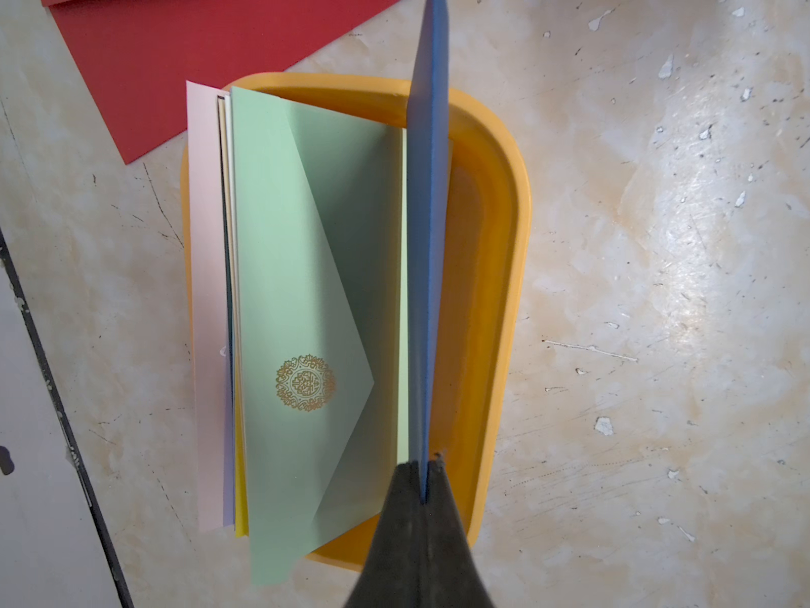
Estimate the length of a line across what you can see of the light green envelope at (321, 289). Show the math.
Physical size ≈ 20.9 cm
Edge pixels: (317, 108), (328, 541)
Size in pixels = sqrt((328 - 317)^2 + (541 - 108)^2) = 433 px
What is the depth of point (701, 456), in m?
0.223
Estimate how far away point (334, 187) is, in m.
0.146
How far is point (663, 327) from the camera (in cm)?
20.8
